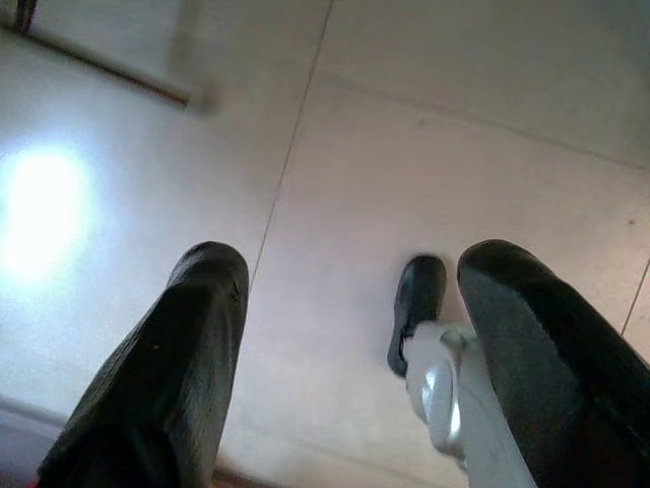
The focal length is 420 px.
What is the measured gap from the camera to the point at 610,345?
0.063m

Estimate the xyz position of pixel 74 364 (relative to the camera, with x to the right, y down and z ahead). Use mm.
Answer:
(-443, 210, 710)

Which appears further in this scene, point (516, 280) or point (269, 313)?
point (269, 313)

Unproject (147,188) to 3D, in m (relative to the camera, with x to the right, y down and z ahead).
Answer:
(-0.298, -0.090, 0.674)

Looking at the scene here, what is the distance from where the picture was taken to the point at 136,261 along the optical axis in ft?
2.255

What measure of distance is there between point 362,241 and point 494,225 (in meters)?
0.210

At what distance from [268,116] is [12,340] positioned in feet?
1.941

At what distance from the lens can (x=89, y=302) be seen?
699mm

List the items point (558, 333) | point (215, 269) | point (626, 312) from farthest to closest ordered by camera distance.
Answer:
1. point (626, 312)
2. point (215, 269)
3. point (558, 333)

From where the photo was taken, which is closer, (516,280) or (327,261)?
(516,280)

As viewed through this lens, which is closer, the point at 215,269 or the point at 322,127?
the point at 215,269

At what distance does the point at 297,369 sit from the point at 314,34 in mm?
533

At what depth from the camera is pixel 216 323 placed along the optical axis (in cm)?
7.4

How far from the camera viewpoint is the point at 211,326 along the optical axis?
2.81 inches

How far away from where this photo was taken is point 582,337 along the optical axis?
64mm

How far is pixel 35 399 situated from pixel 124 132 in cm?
49.2

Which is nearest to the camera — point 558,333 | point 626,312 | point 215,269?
point 558,333

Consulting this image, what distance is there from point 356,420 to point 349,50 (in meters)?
0.594

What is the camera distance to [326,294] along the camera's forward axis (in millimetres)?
668

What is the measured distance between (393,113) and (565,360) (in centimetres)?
62.6

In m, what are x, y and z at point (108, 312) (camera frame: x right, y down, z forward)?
(-0.377, 0.118, 0.698)

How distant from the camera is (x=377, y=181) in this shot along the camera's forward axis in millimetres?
652

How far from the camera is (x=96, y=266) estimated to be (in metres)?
0.692
